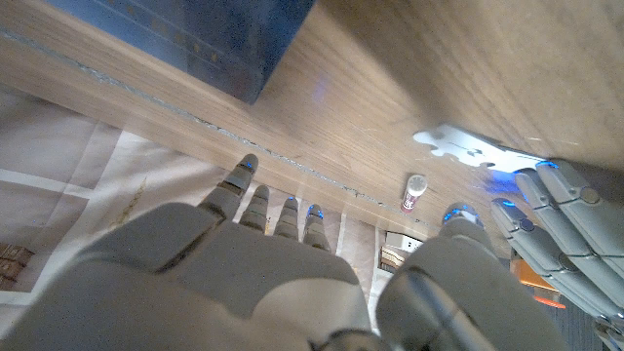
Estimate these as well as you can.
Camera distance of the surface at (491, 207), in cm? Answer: 18.4 centimetres.
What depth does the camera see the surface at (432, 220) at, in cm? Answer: 39.9 centimetres.
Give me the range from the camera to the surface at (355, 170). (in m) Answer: 0.263 metres.
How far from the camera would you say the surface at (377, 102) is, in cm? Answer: 13.4 centimetres.
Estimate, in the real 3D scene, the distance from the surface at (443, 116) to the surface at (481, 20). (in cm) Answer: 5.8 centimetres.
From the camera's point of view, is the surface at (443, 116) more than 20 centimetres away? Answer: No.
